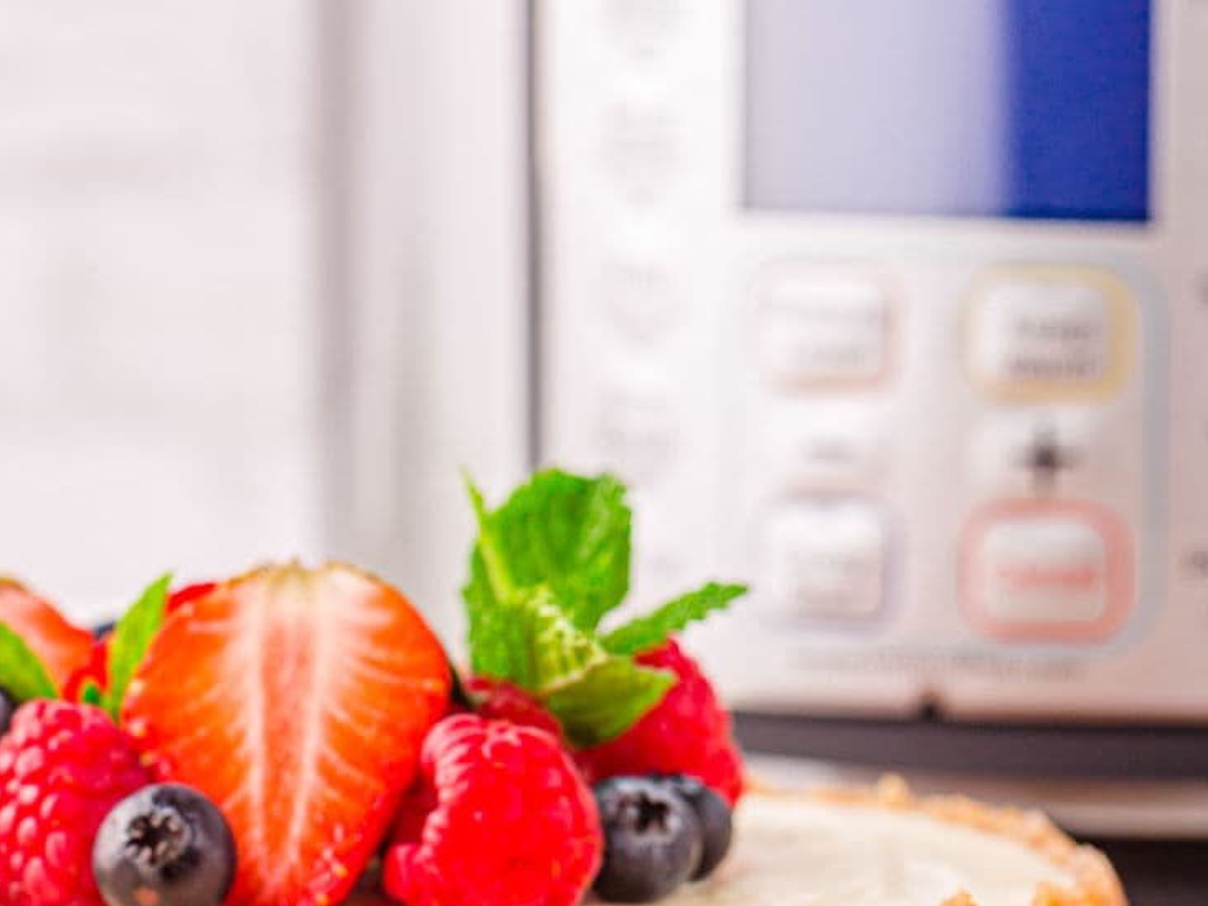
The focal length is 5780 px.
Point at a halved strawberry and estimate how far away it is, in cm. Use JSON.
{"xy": [294, 723], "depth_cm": 59.7}
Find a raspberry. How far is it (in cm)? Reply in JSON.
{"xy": [50, 809], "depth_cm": 59.0}
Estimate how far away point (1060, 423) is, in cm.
70.6
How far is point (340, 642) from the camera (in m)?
0.604
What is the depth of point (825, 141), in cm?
70.9
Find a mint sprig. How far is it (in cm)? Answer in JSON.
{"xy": [568, 603], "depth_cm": 61.2}
